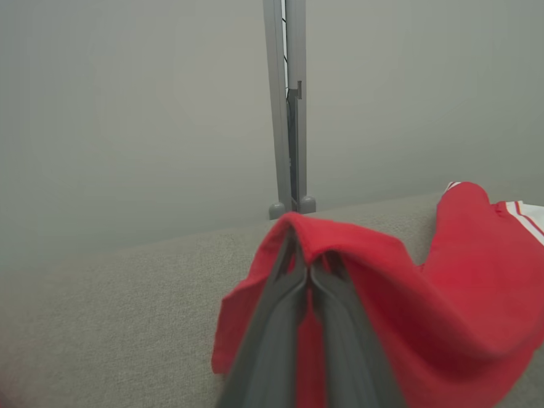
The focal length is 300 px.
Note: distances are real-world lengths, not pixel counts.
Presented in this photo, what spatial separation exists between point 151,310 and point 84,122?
1.409 ft

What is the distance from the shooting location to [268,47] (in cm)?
55.5

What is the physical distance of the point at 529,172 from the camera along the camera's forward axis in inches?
30.53

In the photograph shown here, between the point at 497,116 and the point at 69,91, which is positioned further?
the point at 497,116

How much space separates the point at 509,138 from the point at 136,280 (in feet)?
2.95

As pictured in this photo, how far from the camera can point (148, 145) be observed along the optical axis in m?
0.60

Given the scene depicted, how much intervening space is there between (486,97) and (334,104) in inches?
15.13

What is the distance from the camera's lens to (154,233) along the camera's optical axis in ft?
2.27

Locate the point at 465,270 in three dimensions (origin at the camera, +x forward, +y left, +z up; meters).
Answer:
(0.228, -0.159, -0.055)

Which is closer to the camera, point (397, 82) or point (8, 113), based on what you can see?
point (8, 113)

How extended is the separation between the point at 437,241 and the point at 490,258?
0.167 ft

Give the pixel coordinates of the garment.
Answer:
(474, 297)

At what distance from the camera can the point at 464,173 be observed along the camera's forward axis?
75.1cm

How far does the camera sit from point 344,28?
1.844 ft

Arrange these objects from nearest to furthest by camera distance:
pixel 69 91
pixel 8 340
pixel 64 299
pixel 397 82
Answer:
pixel 8 340
pixel 64 299
pixel 69 91
pixel 397 82

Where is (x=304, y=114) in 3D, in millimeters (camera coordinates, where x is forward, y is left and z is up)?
(632, -69, 188)

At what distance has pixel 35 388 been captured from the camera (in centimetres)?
22.9

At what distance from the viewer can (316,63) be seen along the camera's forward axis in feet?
1.93
